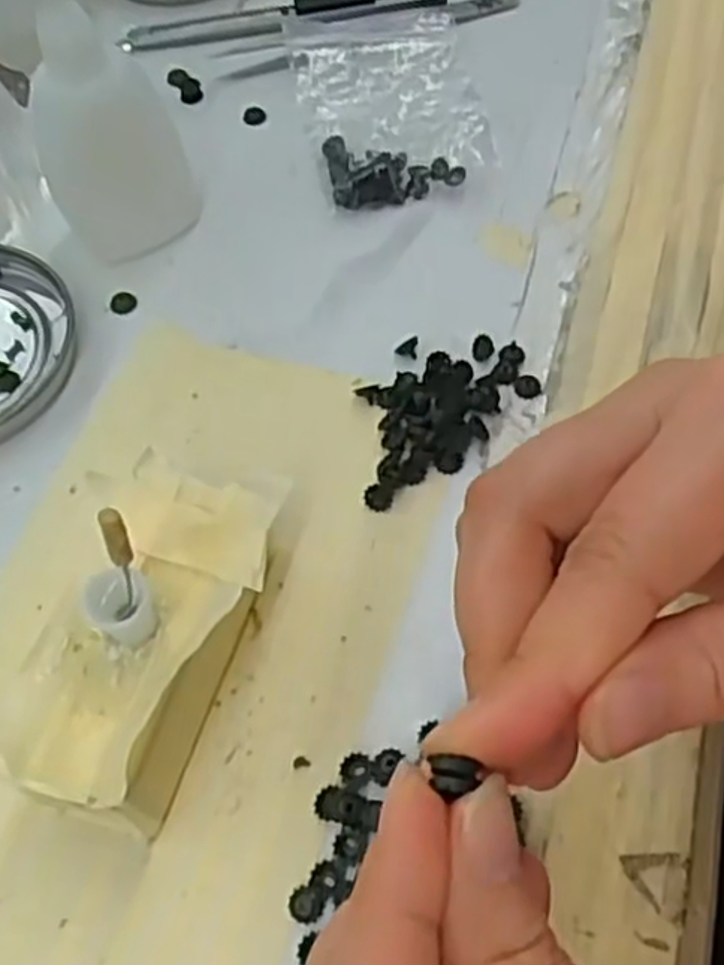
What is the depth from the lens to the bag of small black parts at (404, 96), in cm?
35.7
